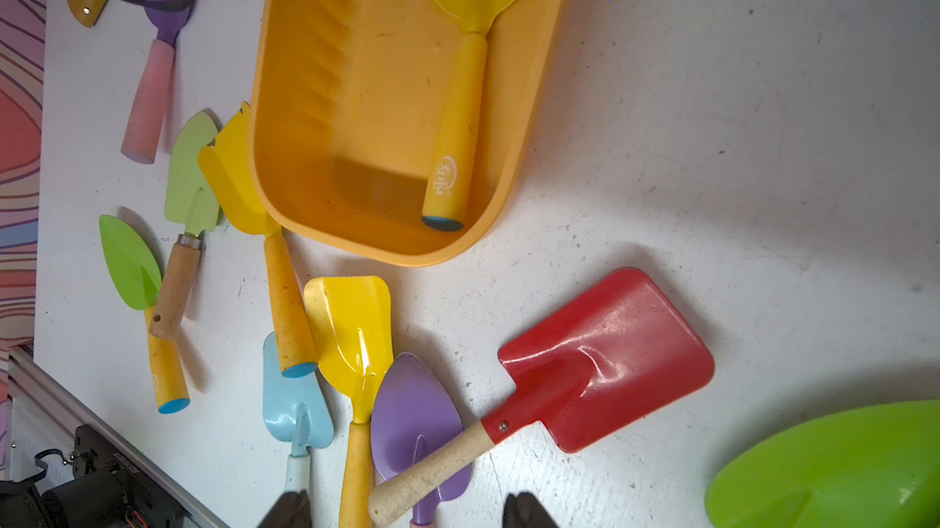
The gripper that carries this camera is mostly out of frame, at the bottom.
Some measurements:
Need the left-right offset of the yellow shovel near [348, 304] wrt the fingertips. A rough figure will do. Answer: 50 millimetres to the left
Need the left-right offset of the red shovel near [614, 358] wrt the fingertips. A rough figure will do. Answer: 106 millimetres to the right
